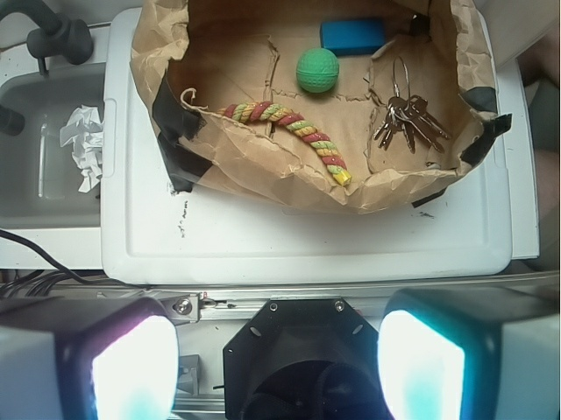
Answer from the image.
Q1. Does the camera see the keys at pixel <404, 118> from a shorter distance than the paper bag at pixel <263, 188>? Reply YES or NO.
A1. NO

Q2. Depth of the white plastic lid at pixel <308, 241> from the viewer?
A2. 285 millimeters

Q3. How far off is point <31, 171> from whoever took this picture?
A3. 343 millimeters

Q4. From this vantage point, how far off is point <153, 99>?
A4. 180 millimeters

Q5. Estimate how far from the lens point <111, 43> is.
A5. 303 millimeters

Q6. Let me check the distance from the paper bag at pixel <263, 188> to the keys at pixel <404, 118>.
A6. 184 millimeters

Q7. Report the depth value at point <301, 72>.
A7. 264 millimeters

Q8. What distance is point <254, 46> from the camera at?
A8. 292 millimeters

